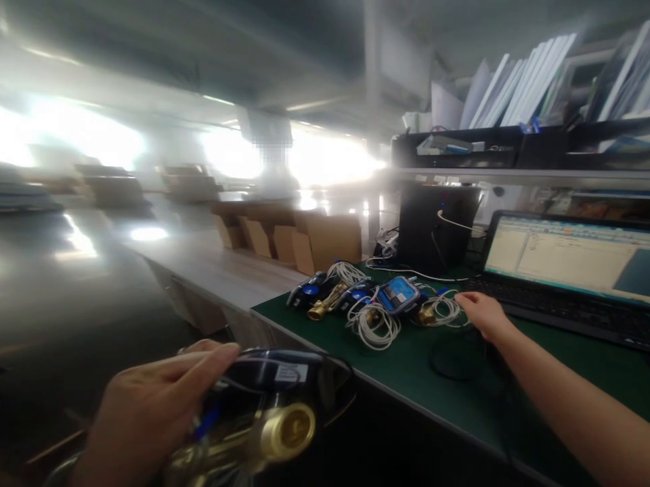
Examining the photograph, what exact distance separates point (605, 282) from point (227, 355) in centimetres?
73.9

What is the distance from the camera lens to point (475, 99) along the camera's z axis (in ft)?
1.442

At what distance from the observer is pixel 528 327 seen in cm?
37.1

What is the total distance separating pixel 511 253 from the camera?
470mm

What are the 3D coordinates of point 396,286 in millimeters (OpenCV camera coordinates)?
(174, 146, 517)

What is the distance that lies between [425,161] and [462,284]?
1.660ft

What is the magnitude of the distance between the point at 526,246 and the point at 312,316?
0.604 m

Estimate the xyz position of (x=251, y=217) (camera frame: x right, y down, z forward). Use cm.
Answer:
(-28.0, -14.3, 105.9)

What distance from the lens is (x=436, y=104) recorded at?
0.523 metres

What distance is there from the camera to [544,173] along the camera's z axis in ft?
1.215

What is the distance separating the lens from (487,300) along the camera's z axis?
0.304 meters

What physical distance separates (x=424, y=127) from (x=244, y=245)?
1.041m

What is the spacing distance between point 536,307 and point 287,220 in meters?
0.914

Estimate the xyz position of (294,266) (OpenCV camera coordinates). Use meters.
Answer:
(-0.110, 0.127, 0.964)

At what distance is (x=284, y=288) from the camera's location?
29.55 inches

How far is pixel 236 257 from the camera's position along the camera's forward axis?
118.4 cm

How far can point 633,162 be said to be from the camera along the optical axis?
0.805ft
